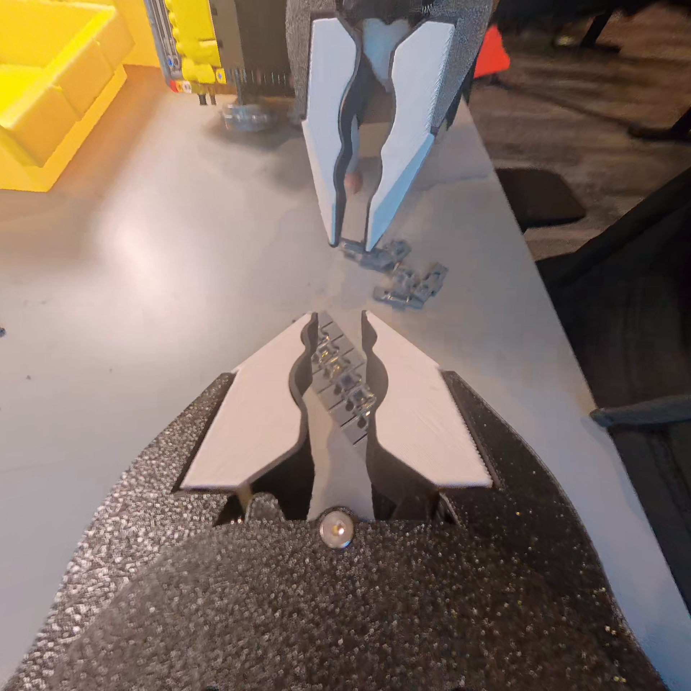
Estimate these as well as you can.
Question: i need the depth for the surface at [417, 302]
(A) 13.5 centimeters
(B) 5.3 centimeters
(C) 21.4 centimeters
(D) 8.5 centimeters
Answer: C

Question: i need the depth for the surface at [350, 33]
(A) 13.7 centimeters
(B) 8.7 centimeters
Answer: A

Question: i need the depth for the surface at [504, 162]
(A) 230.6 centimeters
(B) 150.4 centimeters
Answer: B

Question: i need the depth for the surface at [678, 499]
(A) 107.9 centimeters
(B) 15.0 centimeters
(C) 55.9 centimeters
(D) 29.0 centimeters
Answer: B

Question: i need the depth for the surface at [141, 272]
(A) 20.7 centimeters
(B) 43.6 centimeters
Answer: A

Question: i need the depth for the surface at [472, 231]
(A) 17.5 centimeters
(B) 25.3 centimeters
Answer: B

